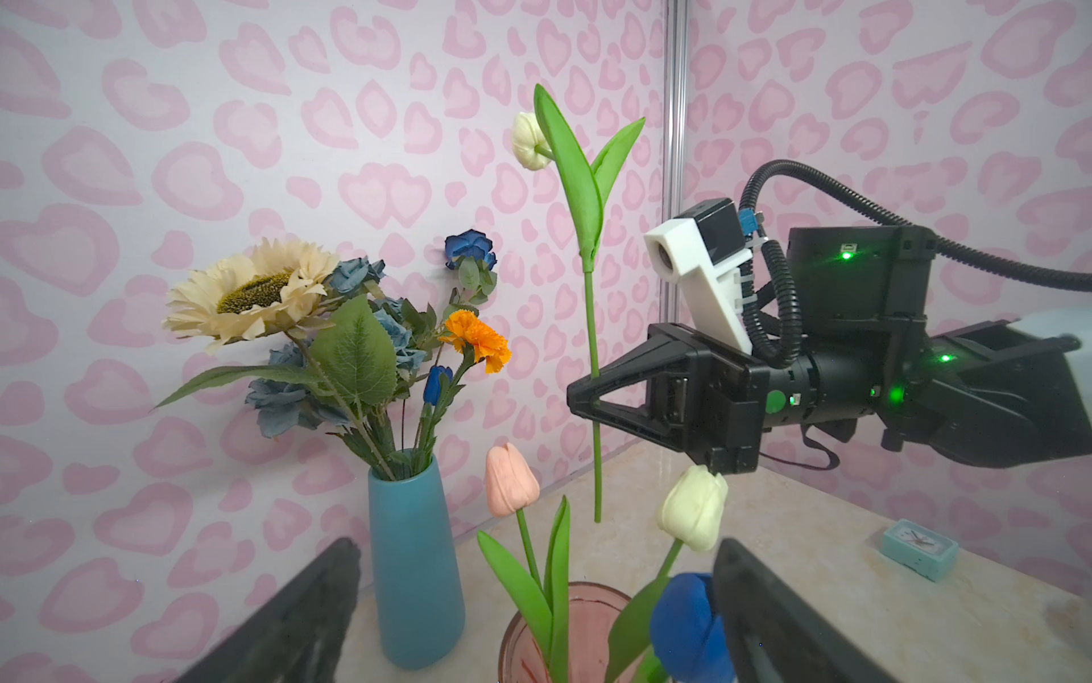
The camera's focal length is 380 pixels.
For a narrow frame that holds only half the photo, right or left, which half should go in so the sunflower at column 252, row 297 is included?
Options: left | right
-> left
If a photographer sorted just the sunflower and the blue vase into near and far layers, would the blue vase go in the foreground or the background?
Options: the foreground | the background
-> the background
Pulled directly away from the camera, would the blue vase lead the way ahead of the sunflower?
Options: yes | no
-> yes
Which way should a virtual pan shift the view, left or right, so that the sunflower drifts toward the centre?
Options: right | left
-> left
